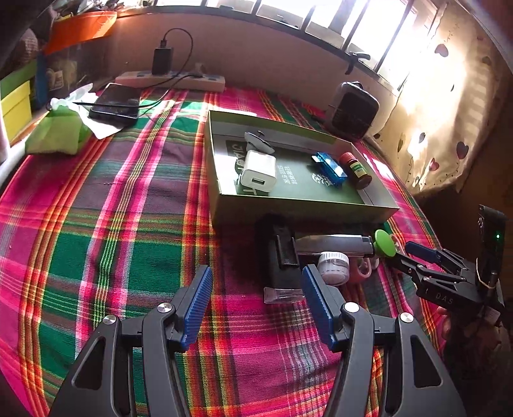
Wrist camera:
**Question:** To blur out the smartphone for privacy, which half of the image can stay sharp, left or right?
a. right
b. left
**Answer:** a. right

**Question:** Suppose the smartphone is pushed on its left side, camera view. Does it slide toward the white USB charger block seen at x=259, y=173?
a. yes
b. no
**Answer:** a. yes

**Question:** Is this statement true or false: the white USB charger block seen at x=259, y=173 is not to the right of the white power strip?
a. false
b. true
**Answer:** a. false

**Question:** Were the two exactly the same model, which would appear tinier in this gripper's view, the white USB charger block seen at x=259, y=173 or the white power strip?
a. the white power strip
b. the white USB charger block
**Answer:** a. the white power strip

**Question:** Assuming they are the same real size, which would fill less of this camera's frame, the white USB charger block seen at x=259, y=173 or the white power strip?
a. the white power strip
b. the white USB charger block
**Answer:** a. the white power strip

